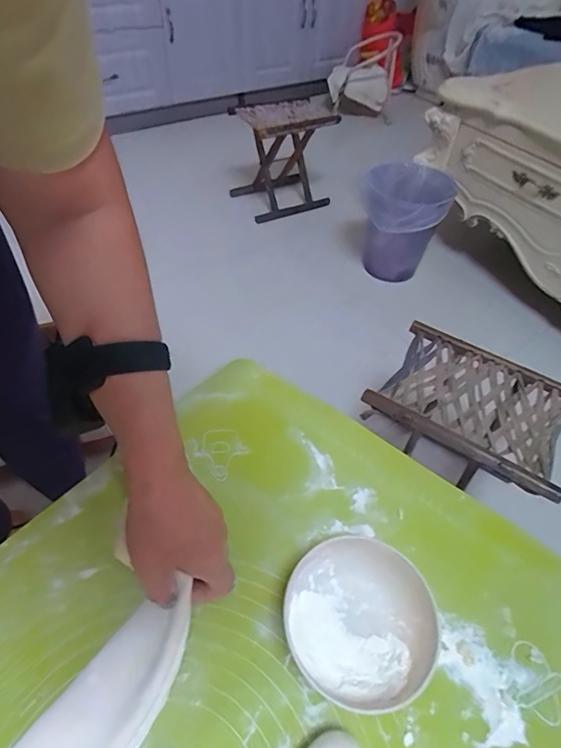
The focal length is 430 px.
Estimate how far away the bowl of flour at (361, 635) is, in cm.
33.1
